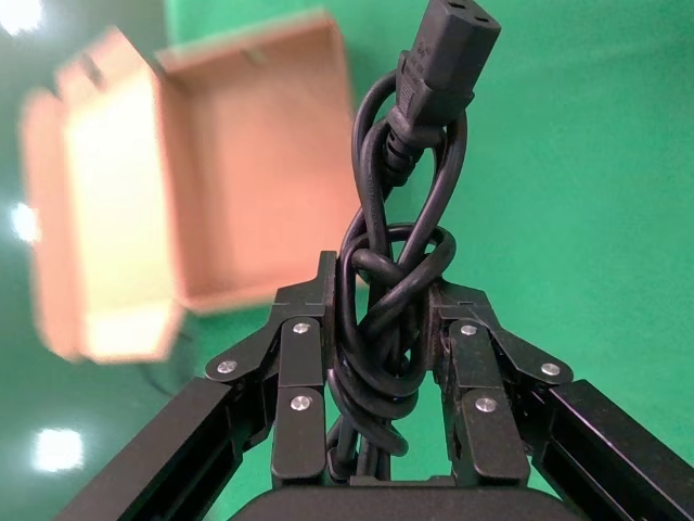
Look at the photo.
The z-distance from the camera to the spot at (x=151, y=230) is 19.3 inches.
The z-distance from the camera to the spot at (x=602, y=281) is 15.5 inches.
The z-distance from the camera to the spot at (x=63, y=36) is 20.7 inches.
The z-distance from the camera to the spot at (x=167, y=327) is 19.2 inches.
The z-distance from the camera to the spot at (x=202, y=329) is 19.0 inches.
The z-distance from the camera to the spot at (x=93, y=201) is 20.0 inches.
